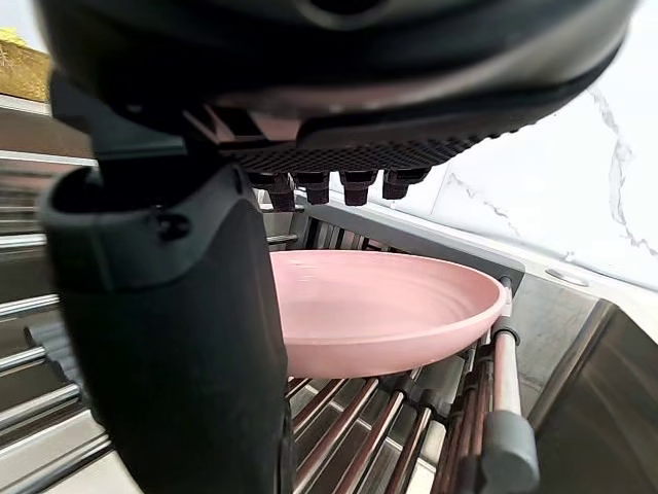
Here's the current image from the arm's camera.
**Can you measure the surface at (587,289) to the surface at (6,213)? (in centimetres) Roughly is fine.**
Somewhere around 40 centimetres.

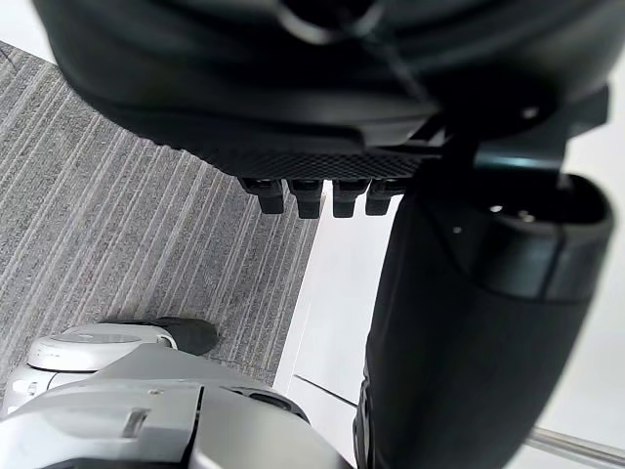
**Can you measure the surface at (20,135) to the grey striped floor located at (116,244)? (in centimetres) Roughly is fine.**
Somewhere around 24 centimetres.

